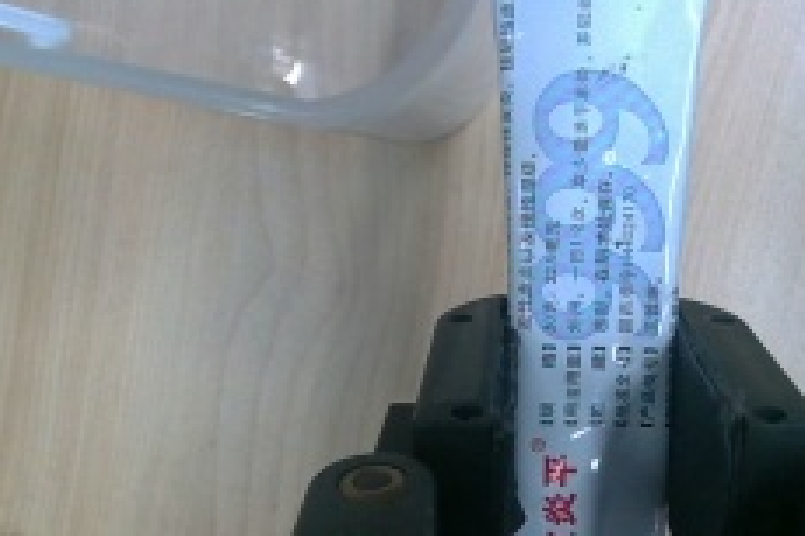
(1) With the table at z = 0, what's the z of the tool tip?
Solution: The drop is 0.139 m.
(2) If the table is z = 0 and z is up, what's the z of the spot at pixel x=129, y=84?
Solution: It's 0.000 m up.
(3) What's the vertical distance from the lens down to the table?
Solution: The camera is at 0.250 m.
